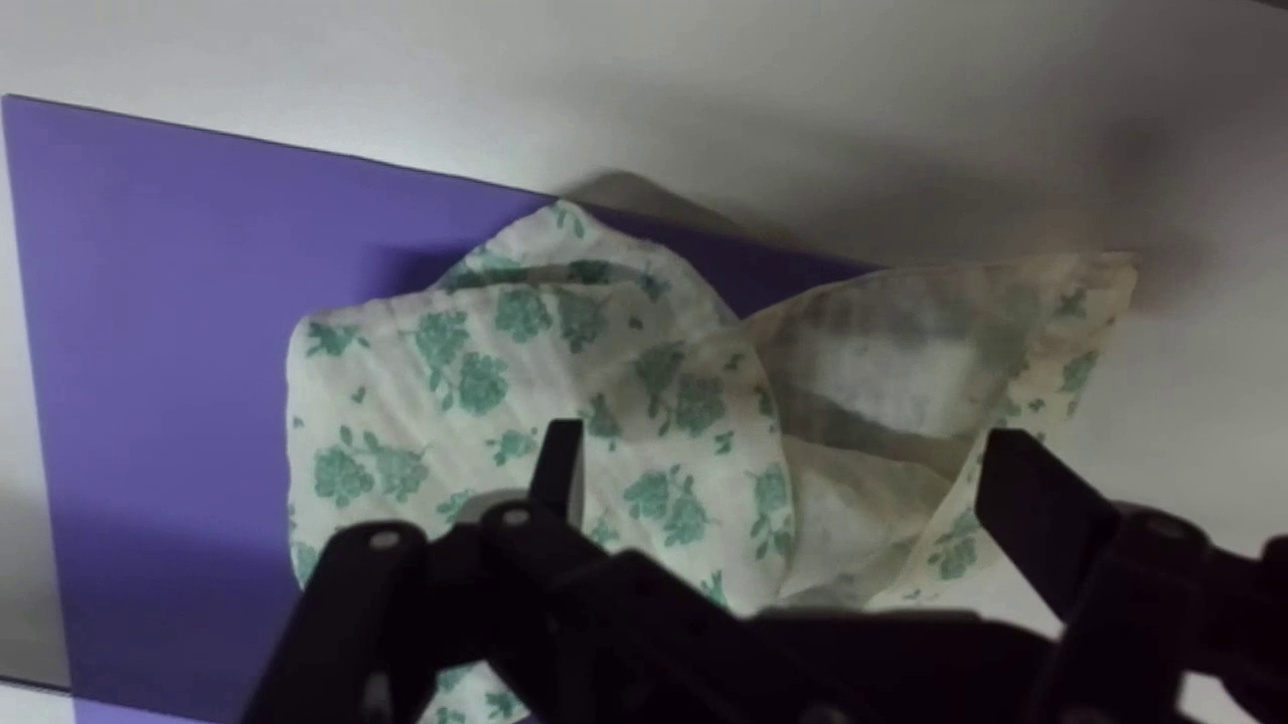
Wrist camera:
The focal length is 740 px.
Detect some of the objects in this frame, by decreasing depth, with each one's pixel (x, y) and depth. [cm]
white green floral cloth: [822, 444], 22.2 cm
purple sheet: [167, 272], 20.8 cm

